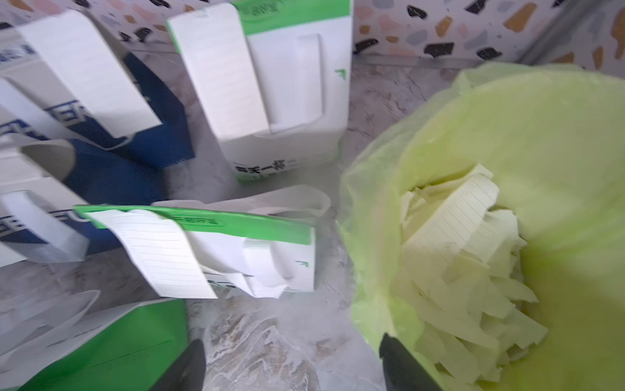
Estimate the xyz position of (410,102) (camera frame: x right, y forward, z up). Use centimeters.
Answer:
(19.1, 53.7, 17.0)

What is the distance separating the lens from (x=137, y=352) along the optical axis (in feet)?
0.91

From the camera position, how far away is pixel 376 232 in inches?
6.43

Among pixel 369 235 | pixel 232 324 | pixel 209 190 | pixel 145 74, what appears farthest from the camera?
pixel 209 190

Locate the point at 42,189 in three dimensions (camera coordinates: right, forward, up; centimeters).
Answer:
(-27.5, 24.9, 0.5)

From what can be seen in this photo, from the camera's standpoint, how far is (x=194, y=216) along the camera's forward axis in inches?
7.93

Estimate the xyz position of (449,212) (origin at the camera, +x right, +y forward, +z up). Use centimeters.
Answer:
(15.8, 31.7, -1.9)

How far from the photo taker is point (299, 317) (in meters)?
0.43

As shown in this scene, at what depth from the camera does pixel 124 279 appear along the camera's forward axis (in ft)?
1.44

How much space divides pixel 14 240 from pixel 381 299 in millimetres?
448

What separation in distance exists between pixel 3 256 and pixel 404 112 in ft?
2.10

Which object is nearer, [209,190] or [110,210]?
[110,210]

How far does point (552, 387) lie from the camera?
268mm

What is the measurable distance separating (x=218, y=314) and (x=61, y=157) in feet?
0.97

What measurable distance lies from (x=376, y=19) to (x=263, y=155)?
0.34m

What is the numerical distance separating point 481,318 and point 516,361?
0.192 ft

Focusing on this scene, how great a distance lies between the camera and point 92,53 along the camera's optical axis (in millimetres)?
281

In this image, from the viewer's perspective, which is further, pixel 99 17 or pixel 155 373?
pixel 99 17

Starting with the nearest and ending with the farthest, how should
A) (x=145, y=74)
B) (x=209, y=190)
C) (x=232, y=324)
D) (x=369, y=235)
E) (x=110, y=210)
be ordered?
(x=369, y=235), (x=110, y=210), (x=145, y=74), (x=232, y=324), (x=209, y=190)

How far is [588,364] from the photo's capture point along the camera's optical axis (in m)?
0.26

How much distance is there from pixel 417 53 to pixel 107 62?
0.55 m

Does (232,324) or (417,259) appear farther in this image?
(232,324)

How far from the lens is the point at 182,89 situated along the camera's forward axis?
0.54 m
